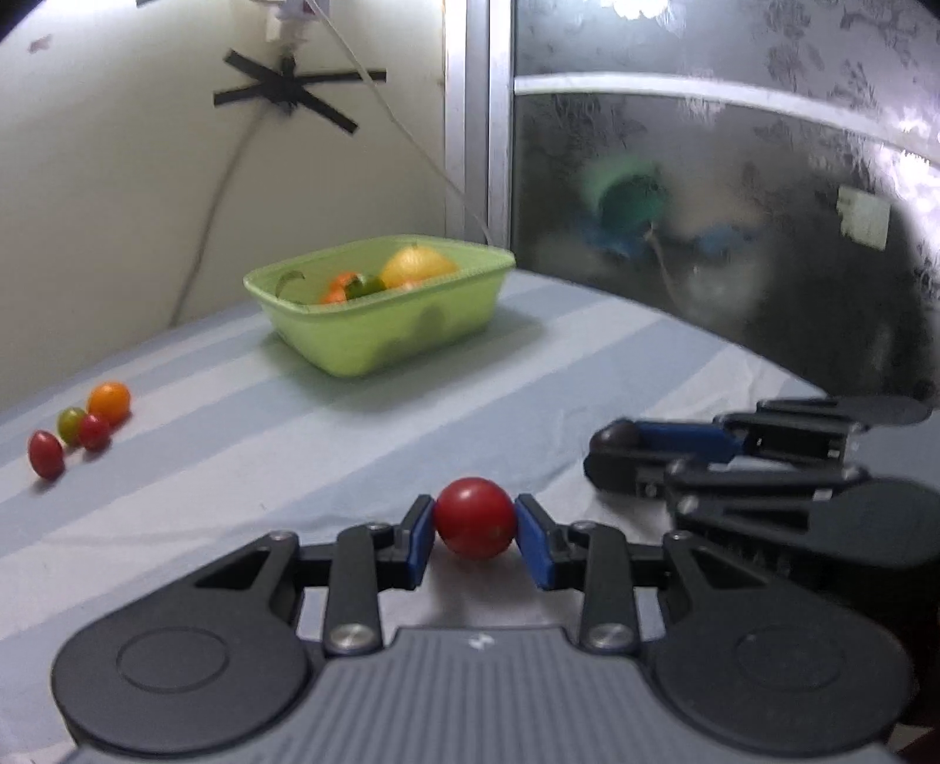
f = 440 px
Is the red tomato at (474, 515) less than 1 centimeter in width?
No.

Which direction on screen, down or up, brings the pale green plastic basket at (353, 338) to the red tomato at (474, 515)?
Down.

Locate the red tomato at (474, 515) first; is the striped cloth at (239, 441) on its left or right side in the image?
Left.

